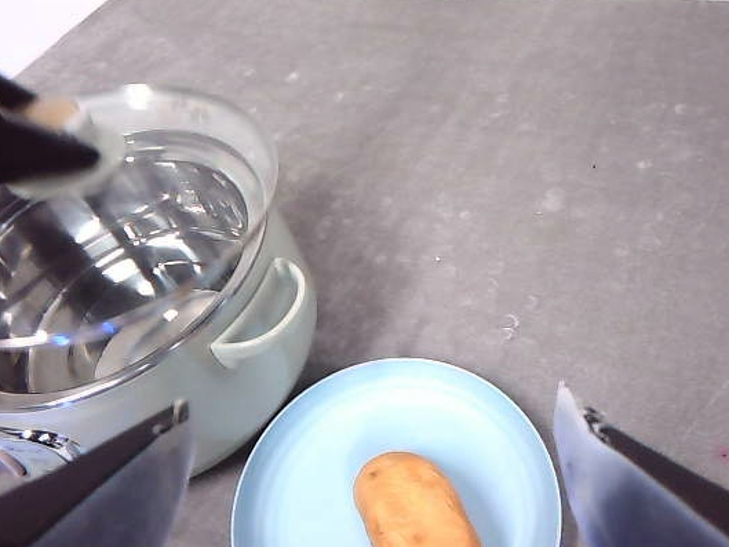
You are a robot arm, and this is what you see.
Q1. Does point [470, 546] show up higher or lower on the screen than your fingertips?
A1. Lower.

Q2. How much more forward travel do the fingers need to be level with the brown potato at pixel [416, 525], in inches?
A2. Around 5.8 in.

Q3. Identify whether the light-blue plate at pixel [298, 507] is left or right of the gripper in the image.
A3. Left.

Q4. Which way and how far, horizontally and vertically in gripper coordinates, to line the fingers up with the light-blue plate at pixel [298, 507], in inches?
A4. 2.0 in left, 7.8 in down.

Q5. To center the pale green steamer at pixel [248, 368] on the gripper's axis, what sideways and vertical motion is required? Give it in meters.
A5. 0.077 m left, 0.103 m down.

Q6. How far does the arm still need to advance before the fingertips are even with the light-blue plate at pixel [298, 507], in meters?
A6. Around 0.210 m.

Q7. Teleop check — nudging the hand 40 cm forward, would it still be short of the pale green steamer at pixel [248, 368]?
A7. No.

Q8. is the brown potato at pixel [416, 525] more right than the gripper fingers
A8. Yes.

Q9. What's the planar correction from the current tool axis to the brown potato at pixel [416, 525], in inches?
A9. 0.8 in right, 6.2 in down.

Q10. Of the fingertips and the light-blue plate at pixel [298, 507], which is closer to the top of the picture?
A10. The fingertips.

